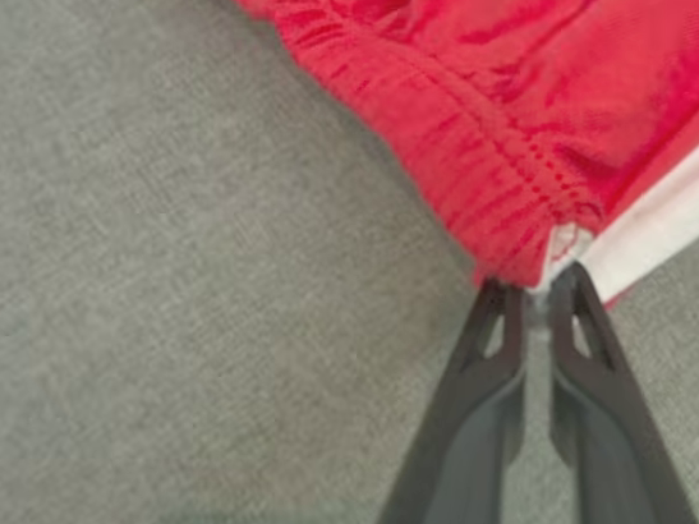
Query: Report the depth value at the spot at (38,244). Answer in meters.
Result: 0.196 meters
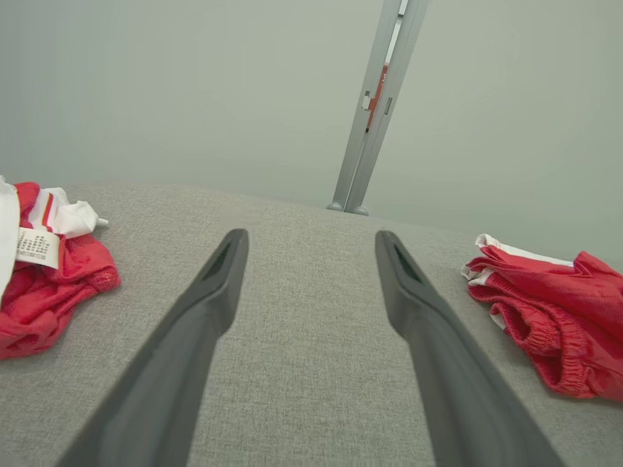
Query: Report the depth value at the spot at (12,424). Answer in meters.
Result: 0.161 meters
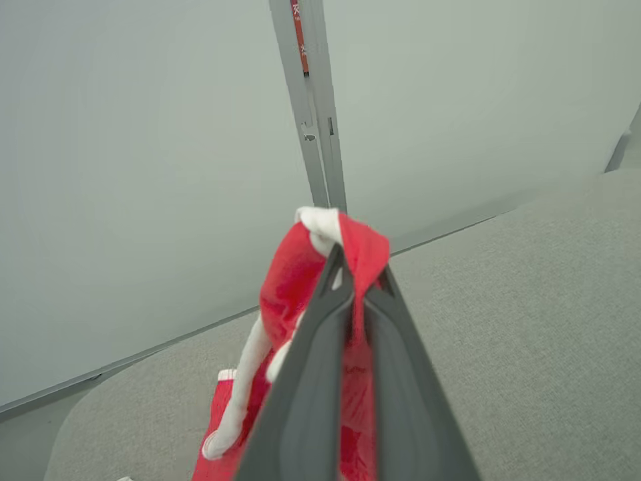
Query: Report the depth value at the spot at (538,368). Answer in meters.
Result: 0.339 meters
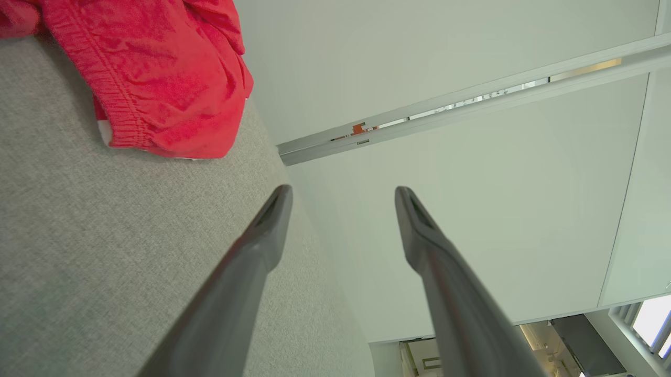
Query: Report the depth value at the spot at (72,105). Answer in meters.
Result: 0.143 meters
